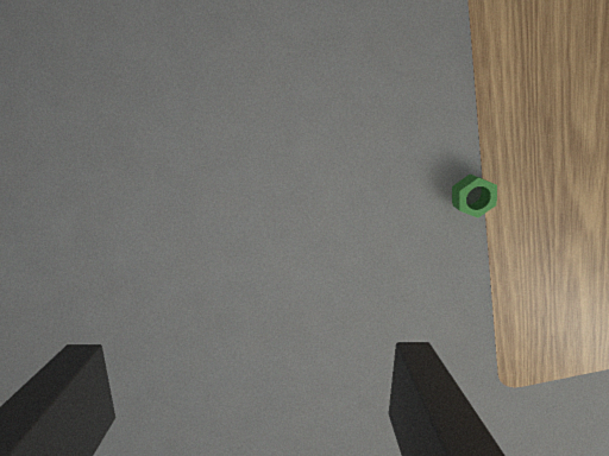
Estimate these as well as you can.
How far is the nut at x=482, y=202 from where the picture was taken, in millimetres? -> 189 mm from the camera.
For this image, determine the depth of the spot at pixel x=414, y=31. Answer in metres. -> Roughly 0.165 m from the viewpoint.
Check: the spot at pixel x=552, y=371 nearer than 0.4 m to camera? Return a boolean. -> true
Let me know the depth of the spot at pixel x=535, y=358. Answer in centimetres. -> The camera is 23.3 cm from the spot at pixel x=535, y=358.
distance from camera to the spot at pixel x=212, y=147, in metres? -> 0.182 m.
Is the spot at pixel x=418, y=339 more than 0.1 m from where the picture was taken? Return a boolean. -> true
